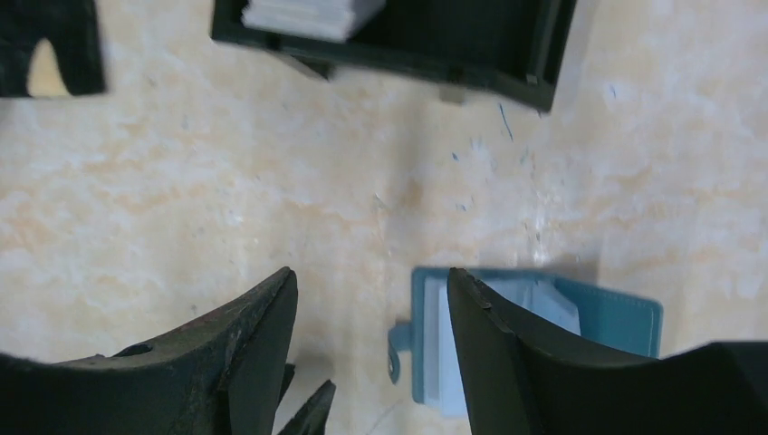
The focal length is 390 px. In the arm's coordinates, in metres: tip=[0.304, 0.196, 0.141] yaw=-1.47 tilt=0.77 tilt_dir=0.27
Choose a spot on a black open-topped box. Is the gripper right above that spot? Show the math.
Black open-topped box: pixel (475, 44)
Spot straight below the gripper: (406, 230)
Error right in the image ≈ 0.044 m
Error up in the image ≈ 0.120 m
Image right, in the arm's axes = (cos(yaw), sin(yaw)) = (cos(-1.47), sin(-1.47)) = (0.101, -0.995)
Image up, in the arm's axes = (-sin(yaw), cos(yaw)) = (0.995, 0.101)
Move = error right · image right + error up · image up = 0.044 · (0.101, -0.995) + 0.120 · (0.995, 0.101) = (0.124, -0.032) m
Target = tip + move = (0.304, 0.196) + (0.124, -0.032) = (0.428, 0.164) m
Distance to move = √(0.124² + (-0.032)²) = 0.128 m
Lined up (within 0.02 m)? 0.128 ≥ 0.02, so no
